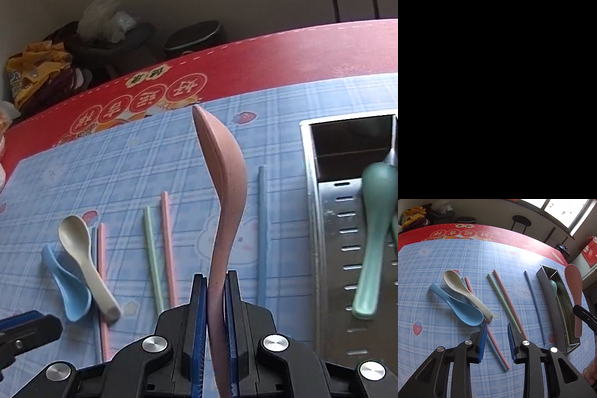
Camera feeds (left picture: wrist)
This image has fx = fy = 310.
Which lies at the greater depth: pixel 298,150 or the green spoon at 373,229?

Pixel 298,150

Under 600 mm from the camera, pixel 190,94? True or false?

True

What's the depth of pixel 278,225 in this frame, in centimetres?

25.0 cm

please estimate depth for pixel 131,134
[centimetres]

44.3 cm

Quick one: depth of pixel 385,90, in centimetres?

30.2 cm

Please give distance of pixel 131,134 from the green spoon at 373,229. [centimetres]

35.3 cm

